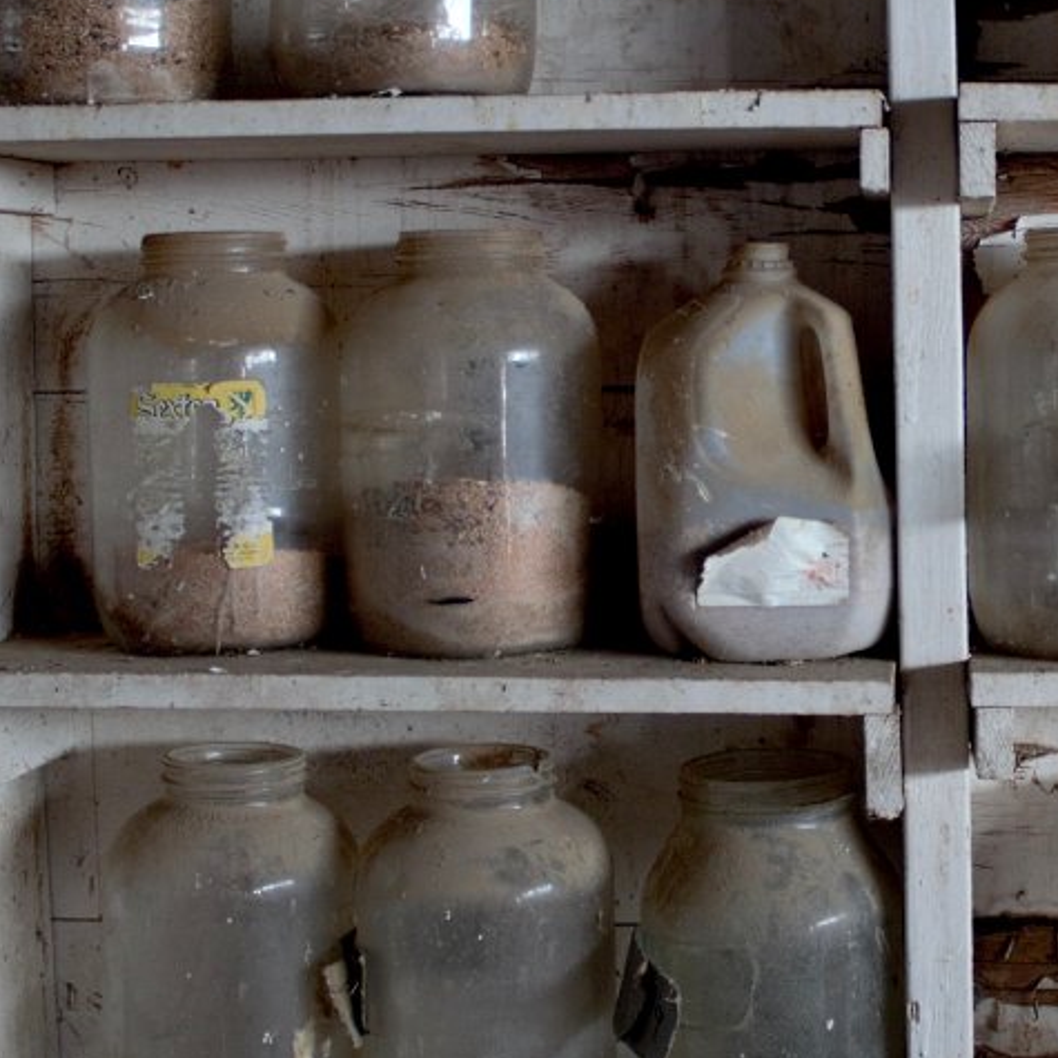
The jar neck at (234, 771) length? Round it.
8 centimetres
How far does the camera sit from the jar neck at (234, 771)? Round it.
164 centimetres
